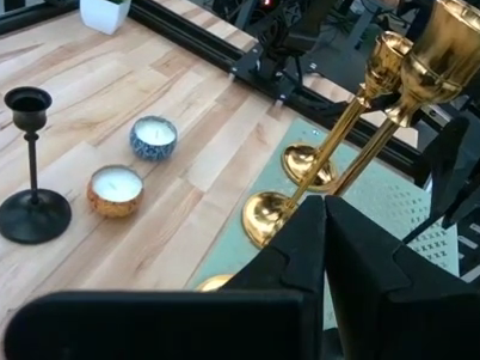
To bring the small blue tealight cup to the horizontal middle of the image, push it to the right.
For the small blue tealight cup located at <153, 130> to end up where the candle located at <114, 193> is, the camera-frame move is 0.015 m to the left, 0.079 m down and 0.093 m back.
